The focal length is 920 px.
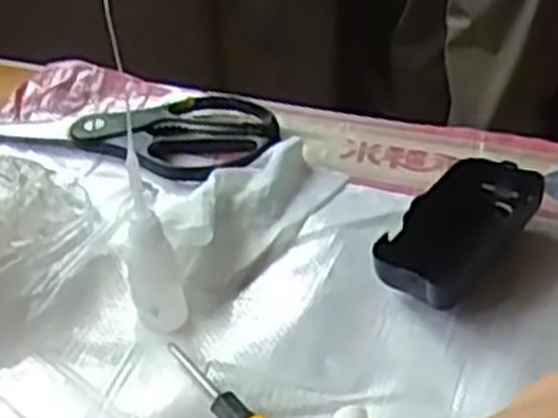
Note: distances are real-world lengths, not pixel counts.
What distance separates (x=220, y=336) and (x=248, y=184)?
118 millimetres

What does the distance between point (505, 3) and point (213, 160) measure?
851 millimetres

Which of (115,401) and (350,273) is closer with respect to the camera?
(115,401)

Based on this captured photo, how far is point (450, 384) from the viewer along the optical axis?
419 mm

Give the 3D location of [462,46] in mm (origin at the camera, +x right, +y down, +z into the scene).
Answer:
(261, -232, 1313)

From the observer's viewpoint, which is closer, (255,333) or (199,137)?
(255,333)

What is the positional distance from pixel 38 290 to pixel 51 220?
0.055 metres

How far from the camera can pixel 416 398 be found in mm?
414

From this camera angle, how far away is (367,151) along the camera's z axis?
22.78 inches

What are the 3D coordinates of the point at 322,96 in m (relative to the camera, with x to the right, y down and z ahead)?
(0.079, -0.201, 1.649)

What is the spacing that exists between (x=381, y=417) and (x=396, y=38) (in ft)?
3.930

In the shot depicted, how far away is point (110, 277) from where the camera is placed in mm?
503

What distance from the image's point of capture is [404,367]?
1.410ft

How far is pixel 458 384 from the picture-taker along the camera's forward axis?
0.419 m

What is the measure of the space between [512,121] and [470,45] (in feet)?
1.296

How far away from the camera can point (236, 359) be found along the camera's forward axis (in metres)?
0.436

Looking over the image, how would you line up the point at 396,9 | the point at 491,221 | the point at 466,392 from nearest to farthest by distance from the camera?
the point at 466,392, the point at 491,221, the point at 396,9

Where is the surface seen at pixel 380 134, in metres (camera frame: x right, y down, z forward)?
(0.066, -0.048, 0.596)

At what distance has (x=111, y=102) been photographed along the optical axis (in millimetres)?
648

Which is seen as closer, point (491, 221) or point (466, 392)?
point (466, 392)

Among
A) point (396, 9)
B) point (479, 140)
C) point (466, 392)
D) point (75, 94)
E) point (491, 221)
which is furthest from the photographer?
point (396, 9)

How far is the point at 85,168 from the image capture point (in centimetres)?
57.9

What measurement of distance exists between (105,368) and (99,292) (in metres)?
0.066
